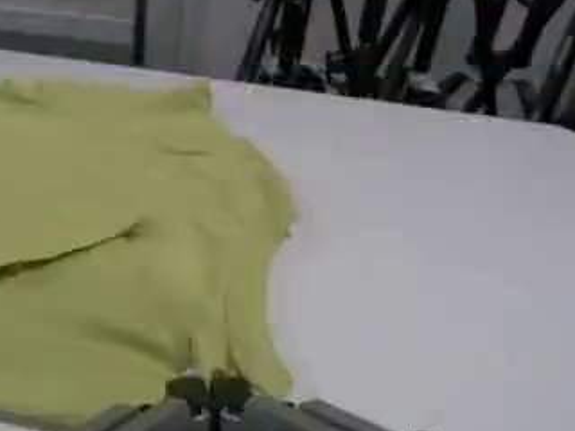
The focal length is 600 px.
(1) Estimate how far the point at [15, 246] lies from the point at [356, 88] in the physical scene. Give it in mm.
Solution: 975 mm.
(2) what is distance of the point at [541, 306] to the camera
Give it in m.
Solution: 0.332 m.
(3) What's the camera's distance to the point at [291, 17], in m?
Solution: 1.011 m.
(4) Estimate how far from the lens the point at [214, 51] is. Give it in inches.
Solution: 59.3 in.
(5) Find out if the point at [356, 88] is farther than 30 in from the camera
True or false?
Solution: True.
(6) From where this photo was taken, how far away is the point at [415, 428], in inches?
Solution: 9.2 in.
